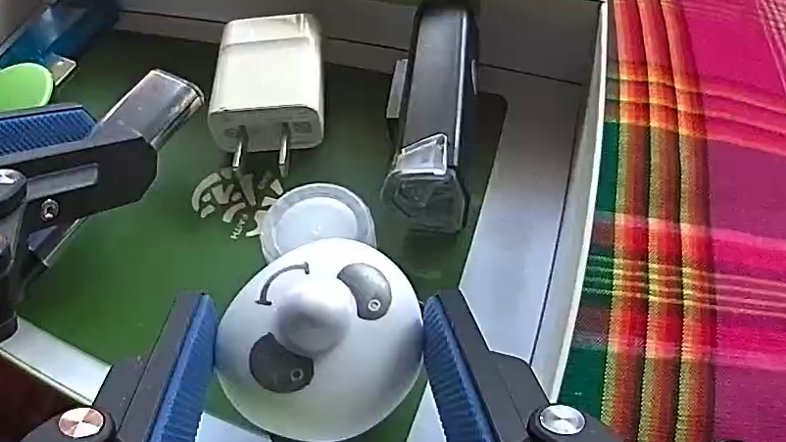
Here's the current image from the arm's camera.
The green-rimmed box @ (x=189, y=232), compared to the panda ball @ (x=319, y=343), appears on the left side in the image.
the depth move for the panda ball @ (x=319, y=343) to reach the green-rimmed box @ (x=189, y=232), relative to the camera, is farther
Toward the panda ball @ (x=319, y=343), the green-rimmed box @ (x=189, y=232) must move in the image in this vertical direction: down.
